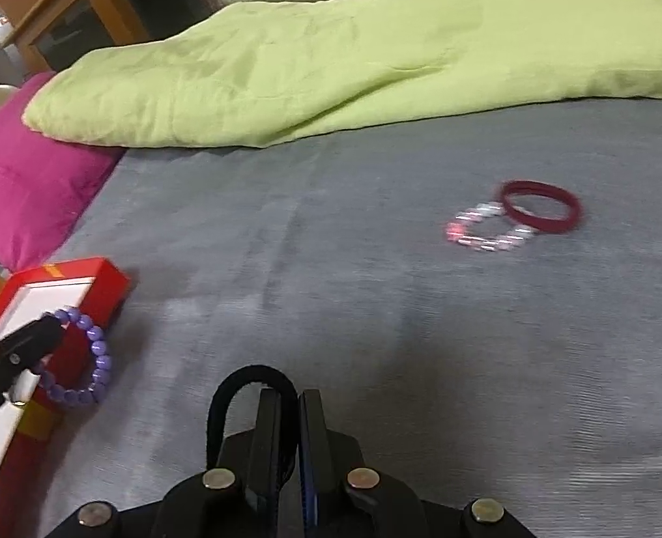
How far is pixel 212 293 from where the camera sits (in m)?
0.271

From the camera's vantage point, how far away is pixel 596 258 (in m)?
0.182

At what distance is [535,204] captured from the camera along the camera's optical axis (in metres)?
0.223

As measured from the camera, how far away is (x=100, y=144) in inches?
18.09

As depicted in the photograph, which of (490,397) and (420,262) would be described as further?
(420,262)

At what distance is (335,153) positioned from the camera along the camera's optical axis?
1.138 feet

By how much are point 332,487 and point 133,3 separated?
1.050 meters

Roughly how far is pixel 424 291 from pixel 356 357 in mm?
51

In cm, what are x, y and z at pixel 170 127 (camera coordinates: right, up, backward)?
(-17.8, 16.4, -41.0)

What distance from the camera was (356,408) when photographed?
0.173 m

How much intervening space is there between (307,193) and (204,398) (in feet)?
0.576

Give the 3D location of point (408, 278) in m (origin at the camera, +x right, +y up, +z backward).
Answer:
(0.042, -0.005, -0.218)

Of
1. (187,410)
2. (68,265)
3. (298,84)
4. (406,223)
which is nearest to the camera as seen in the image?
(187,410)

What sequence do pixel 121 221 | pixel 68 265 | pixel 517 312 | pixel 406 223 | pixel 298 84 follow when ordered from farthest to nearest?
pixel 121 221
pixel 298 84
pixel 68 265
pixel 406 223
pixel 517 312

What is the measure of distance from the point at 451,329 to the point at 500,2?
36.2 centimetres

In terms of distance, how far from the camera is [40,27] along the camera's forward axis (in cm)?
70.9

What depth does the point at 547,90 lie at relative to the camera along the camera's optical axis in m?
0.292

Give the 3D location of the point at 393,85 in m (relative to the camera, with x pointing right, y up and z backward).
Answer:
(0.063, 0.173, -0.349)

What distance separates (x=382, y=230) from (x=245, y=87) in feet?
0.798

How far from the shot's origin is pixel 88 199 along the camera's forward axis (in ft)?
1.633

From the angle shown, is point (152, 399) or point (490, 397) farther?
point (152, 399)

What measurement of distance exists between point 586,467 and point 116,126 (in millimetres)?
532

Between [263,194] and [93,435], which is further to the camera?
[263,194]
